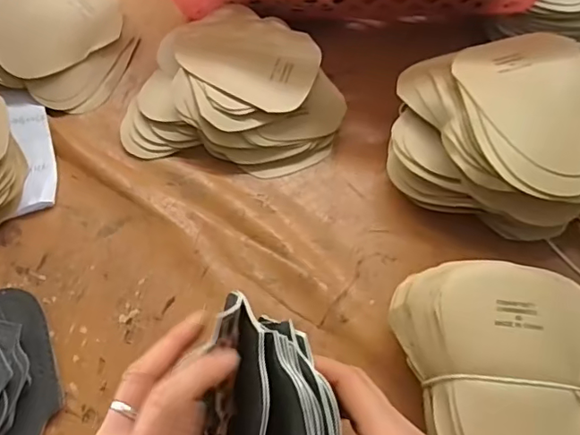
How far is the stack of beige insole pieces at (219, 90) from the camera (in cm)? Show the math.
Endpoints: (125, 114), (346, 112)
True size ≈ 21.4 cm
Apparent size = sqrt((346 - 125)^2 + (114 - 112)^2) = 221 px
Focal length ≈ 530 px
Depth = focal length * true size / apparent size = 530 * 21.4 / 221 = 51.3 cm
